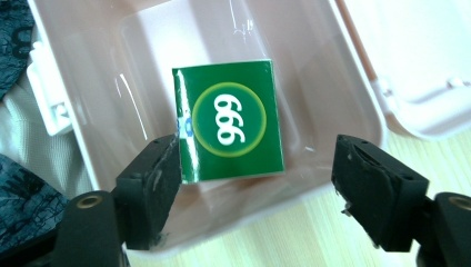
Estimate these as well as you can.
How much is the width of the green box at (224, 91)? 73 mm
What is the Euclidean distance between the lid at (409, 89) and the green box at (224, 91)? 151 mm
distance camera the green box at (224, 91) 182 mm
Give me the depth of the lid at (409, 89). 196 mm
